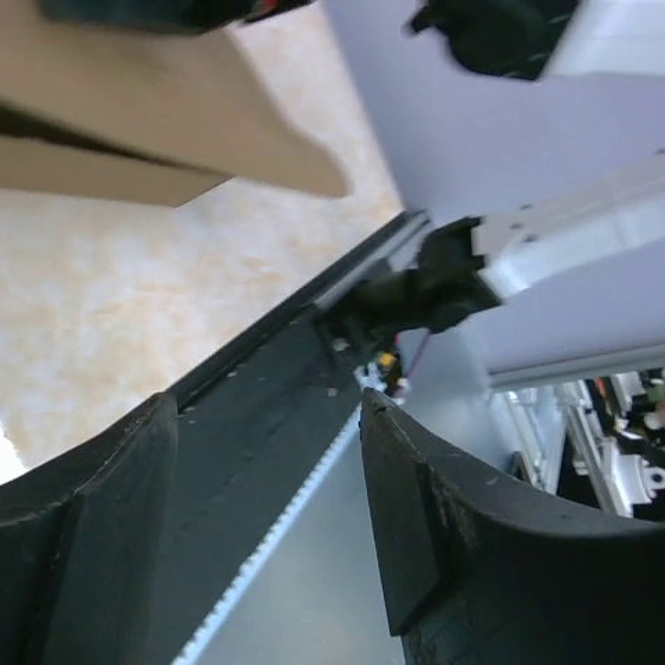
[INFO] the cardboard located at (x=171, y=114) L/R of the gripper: left
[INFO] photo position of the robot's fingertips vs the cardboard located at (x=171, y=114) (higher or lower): lower
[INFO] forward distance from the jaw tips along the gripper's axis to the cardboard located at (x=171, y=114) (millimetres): 145
